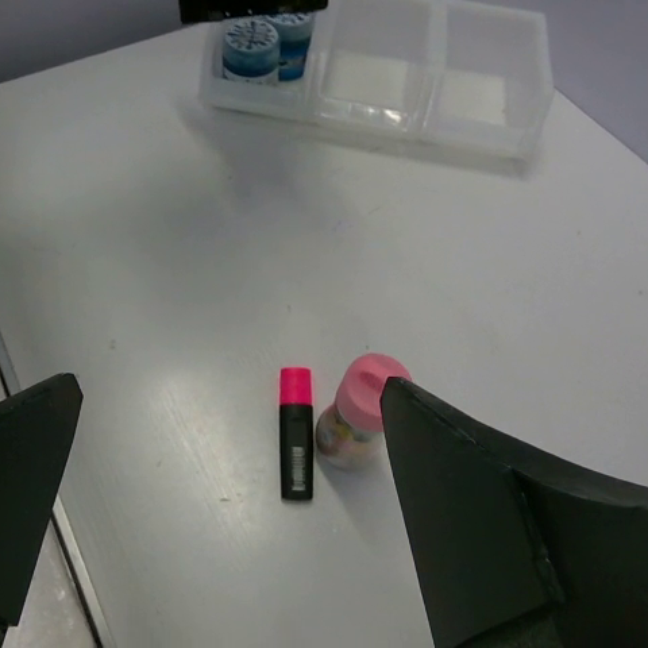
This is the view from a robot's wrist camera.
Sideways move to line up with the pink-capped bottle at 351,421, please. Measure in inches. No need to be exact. right by 3
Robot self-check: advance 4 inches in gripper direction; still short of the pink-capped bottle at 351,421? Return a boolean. False
